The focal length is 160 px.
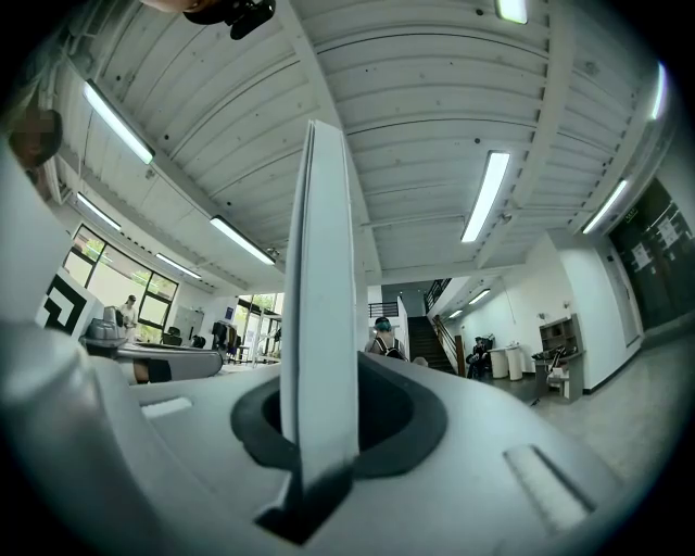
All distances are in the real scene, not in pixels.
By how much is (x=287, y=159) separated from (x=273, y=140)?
0.757 ft

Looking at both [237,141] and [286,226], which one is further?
[286,226]

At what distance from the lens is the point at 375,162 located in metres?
1.443

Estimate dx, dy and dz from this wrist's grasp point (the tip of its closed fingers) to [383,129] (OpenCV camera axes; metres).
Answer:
(0.355, -1.304, 1.036)

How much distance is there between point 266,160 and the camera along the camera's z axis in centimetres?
140.2

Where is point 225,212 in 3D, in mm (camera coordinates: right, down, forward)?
(-1725, -881, 2002)

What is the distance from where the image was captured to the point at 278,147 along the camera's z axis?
1290mm

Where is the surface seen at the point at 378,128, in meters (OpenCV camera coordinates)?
(0.299, -1.257, 1.141)

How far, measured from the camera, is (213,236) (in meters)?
2.416

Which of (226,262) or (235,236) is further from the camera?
(226,262)

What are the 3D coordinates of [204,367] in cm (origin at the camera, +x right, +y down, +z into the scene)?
(-12.3, 8.4, 10.6)

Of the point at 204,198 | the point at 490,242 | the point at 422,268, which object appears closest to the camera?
the point at 204,198

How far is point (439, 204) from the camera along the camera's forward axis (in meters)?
1.829

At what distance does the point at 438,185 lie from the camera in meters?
1.589

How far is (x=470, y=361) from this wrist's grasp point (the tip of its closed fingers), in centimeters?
514.6

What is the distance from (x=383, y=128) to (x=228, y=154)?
1.558 meters

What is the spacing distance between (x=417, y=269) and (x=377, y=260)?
1.014 meters

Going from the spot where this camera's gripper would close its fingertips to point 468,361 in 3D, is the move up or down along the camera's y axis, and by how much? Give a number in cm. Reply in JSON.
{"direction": "down", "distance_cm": 226.9}

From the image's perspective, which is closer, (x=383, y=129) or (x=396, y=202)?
(x=383, y=129)

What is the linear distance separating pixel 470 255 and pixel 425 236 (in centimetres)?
129.0

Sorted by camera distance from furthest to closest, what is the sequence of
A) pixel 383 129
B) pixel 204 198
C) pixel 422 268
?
pixel 422 268 → pixel 204 198 → pixel 383 129

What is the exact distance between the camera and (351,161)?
1313mm

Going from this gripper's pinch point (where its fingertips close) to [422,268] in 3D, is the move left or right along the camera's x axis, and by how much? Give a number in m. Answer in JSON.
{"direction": "right", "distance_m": 1.614}

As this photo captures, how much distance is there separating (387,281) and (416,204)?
1795 mm

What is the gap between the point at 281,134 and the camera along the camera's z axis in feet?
3.863

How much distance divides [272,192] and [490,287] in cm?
507.9

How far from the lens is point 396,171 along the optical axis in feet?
4.944
